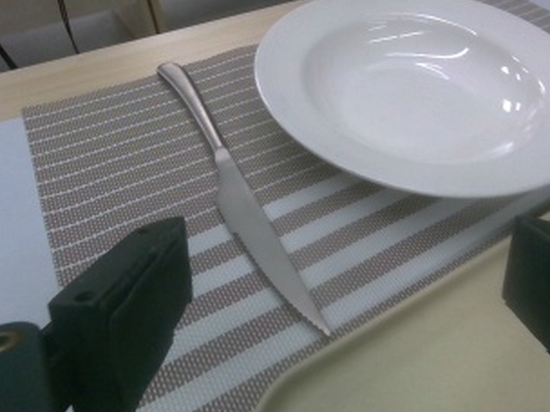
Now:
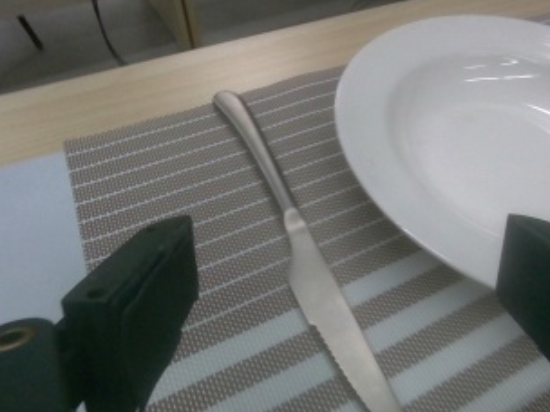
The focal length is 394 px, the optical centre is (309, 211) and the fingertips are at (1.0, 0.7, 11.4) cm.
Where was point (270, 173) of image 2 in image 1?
[205, 124]
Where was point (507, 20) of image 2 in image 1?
out of view
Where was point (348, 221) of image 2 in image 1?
[272, 157]
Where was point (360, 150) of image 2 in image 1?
[280, 101]
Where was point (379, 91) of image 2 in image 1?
[294, 50]
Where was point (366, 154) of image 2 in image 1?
[285, 104]
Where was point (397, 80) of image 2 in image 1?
[310, 42]
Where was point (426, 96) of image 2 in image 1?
[337, 56]
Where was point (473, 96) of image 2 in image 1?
[376, 53]
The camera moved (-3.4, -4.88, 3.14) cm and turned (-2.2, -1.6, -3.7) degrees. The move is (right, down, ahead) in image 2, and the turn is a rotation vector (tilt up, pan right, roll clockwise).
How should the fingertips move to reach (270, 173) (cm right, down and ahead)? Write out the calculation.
Match in image 1: (205, 124)
Lens distortion: small
Without the rotation = (205, 124) rotated by (2.2, 1.6, 3.7) degrees = (222, 102)
Parallax in y = 102 − 173 = -71 px
Pixels from centre = 102 − 211 = -109 px
Depth = (focal length × move down − pixels from centre × move ahead) ÷ parallax = (394 × (-4.88) − (-109) × 3.14) ÷ (-71) = (-1922.72 − (-342.26)) ÷ (-71) = -1580.46 ÷ (-71) = 22.3 cm
Right of the camera = (x − centre x) × depth ÷ focal length = (270 − 309) × 22.3 ÷ 394 = -2.2 cm
Down from the camera = (y − centre y) × depth ÷ focal length = (173 − 211) × 22.3 ÷ 394 = -2.2 cm
From the fingertips = (right, down, depth) − fingertips = (-2.2, -2.2, 22.3) − (1.0, 0.7, 11.4) = (-3.2, -2.9, 10.9) cm
If I closed now, would that point be between the fingertips? no
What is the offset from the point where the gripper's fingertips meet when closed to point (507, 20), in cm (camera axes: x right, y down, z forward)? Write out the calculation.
Match in image 1: out of view, so can't triangulate
Depth ≈ 26.3 cm
Right of the camera ≈ 13.3 cm
Down from the camera ≈ -12.9 cm
From the fingertips = (right, down, depth) − fingertips = (13.3, -12.9, 26.3) − (1.0, 0.7, 11.4) = (12.3, -13.6, 14.9) cm
If I closed now, would that point be between the fingertips? no
